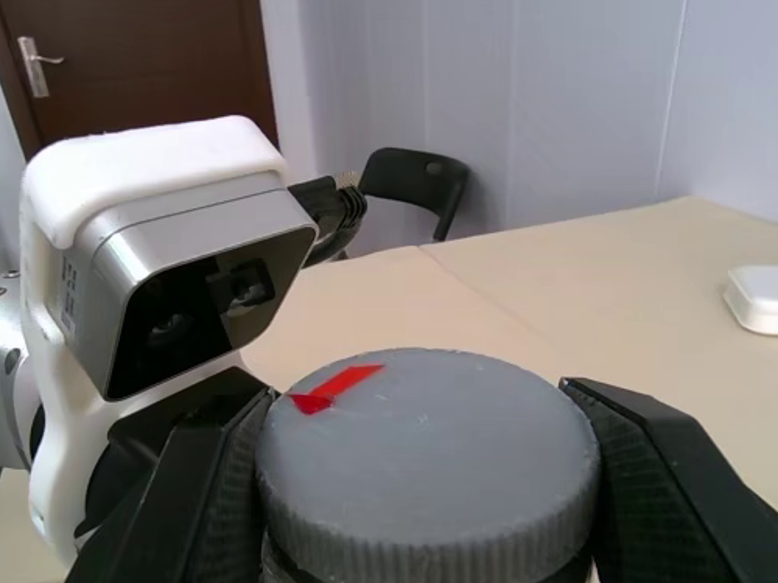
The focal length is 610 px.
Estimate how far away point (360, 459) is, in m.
0.082
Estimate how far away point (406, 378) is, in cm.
9.9
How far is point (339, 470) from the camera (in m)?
0.080
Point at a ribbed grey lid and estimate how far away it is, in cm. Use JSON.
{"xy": [444, 479], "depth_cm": 7.8}
